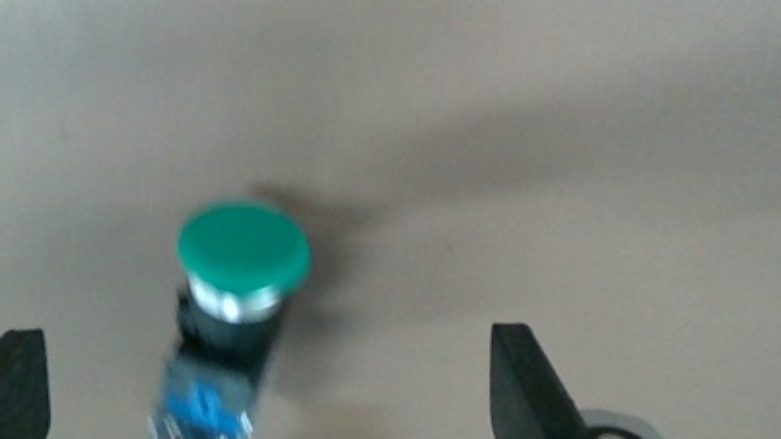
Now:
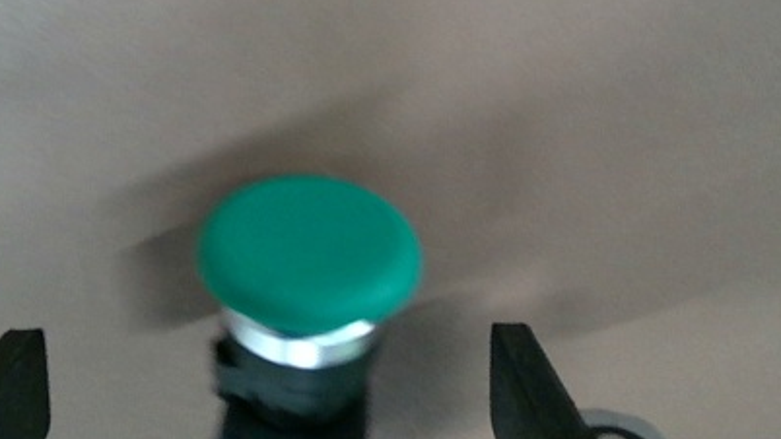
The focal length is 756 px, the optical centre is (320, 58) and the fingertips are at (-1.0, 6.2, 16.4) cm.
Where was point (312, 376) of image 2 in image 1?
[232, 327]
